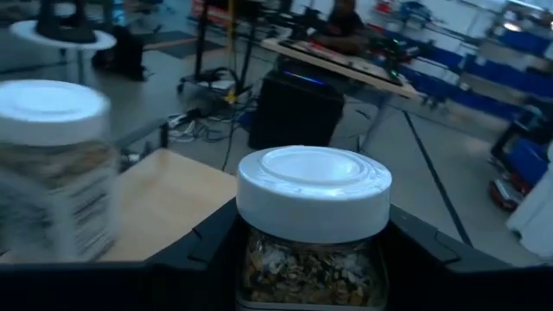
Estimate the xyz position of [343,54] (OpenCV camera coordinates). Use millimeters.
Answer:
(537, -849, 2352)

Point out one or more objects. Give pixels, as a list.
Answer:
- white-lidded glass spice jar (313, 226)

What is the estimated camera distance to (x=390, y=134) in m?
3.379

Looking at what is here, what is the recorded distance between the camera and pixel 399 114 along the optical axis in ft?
13.678

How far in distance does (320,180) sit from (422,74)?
5054 mm

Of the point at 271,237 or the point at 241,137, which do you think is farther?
the point at 241,137

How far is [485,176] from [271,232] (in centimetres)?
373.3

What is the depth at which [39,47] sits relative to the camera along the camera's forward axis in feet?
8.729

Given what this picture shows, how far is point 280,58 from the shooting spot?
2232 mm

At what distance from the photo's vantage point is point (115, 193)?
0.170m

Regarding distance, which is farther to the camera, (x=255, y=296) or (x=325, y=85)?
(x=325, y=85)

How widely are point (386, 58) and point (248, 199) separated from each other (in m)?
2.577

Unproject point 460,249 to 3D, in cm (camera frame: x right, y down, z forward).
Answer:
(4.2, 2.1, 6.4)

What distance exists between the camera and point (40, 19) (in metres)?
1.267

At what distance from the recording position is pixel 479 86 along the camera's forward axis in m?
4.342

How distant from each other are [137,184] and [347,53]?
2.514m

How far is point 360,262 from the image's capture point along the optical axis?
0.244 feet

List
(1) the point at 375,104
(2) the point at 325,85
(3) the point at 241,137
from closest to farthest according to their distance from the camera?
(2) the point at 325,85, (3) the point at 241,137, (1) the point at 375,104
